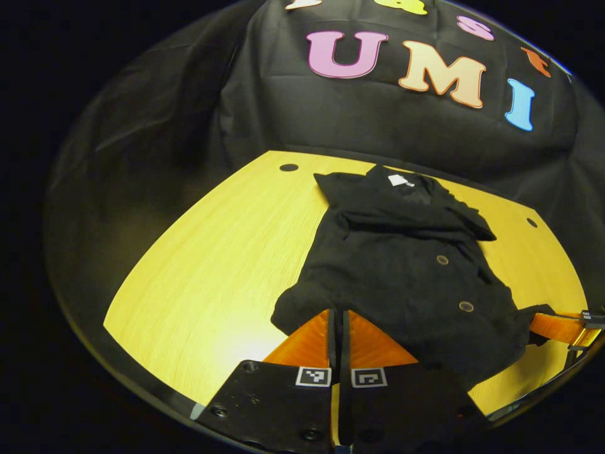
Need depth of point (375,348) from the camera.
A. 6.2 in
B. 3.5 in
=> B
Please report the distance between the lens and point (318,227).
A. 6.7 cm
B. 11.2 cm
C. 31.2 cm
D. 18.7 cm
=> C
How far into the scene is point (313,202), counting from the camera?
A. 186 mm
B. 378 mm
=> B
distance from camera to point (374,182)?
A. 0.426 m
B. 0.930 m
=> A
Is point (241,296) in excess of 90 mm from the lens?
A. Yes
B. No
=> A
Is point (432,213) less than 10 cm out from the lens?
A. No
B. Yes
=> A
